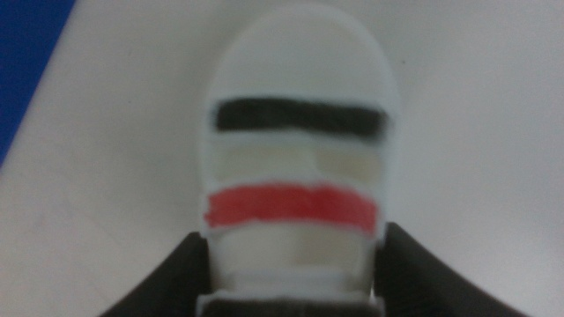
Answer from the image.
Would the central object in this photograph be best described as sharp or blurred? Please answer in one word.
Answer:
Blurred
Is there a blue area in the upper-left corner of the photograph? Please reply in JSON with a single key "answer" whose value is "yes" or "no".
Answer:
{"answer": "yes"}
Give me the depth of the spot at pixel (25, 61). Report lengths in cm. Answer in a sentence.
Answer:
The range from the camera to the spot at pixel (25, 61) is 12.2 cm.
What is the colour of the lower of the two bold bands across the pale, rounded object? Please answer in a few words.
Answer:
Red
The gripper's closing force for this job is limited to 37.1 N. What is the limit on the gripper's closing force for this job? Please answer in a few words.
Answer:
37.1 N
